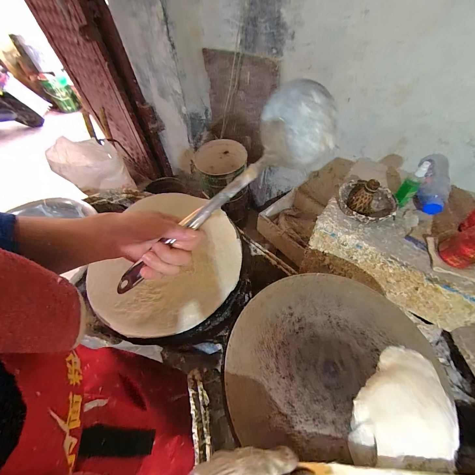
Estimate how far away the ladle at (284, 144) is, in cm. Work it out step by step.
Edges: (300, 79), (123, 293)
Physical size: about 35.0 cm
Size in pixels = sqrt((300 - 123)^2 + (293 - 79)^2) = 278 px
Focal length: about 230 px
Depth = focal length * physical size / size in pixels = 230 * 35.0 / 278 = 29.0 cm
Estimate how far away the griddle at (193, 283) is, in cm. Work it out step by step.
Edges: (87, 268), (241, 267)
Physical size: about 37.6 cm
Size in pixels = sqrt((241 - 87)^2 + (268 - 267)^2) = 154 px
Depth = focal length * physical size / size in pixels = 230 * 37.6 / 154 = 56.2 cm
